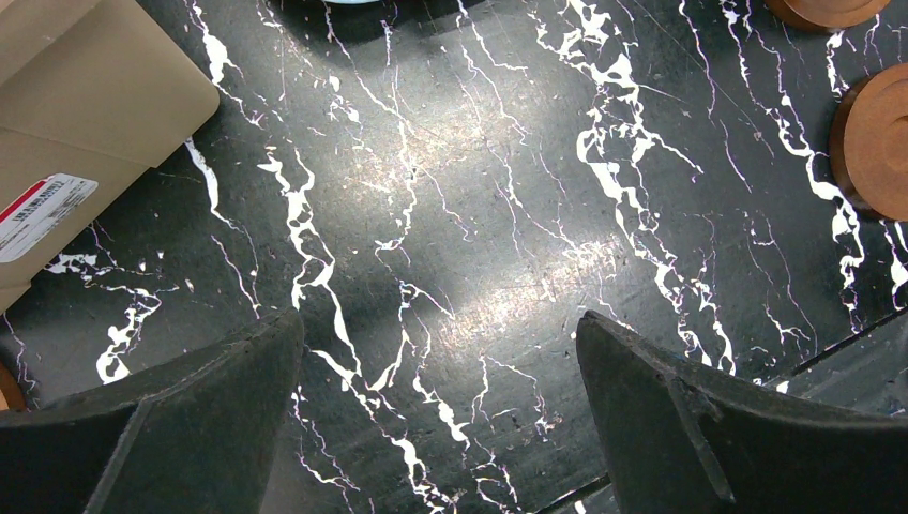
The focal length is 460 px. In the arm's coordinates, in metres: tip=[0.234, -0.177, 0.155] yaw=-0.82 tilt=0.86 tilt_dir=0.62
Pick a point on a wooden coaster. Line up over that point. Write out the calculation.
Wooden coaster: pixel (868, 136)
Where the gripper would land: (408, 283)
Offset right in the image: about 0.318 m
Offset up in the image: about 0.099 m
Image right, in the arm's axes = (cos(yaw), sin(yaw)) = (cos(-0.82), sin(-0.82)) = (0.682, -0.731)
Image up, in the arm's axes = (-sin(yaw), cos(yaw)) = (0.731, 0.682)
Move = offset right * image right + offset up * image up = 0.318 * (0.682, -0.731) + 0.099 * (0.731, 0.682) = (0.289, -0.165) m
New position = tip + move = (0.234, -0.177) + (0.289, -0.165) = (0.523, -0.342) m
Length of the move = sqrt(0.289^2 + (-0.165)^2) = 0.333 m
Lined up to begin with (within 0.02 m)? 0.333 >= 0.02, so no
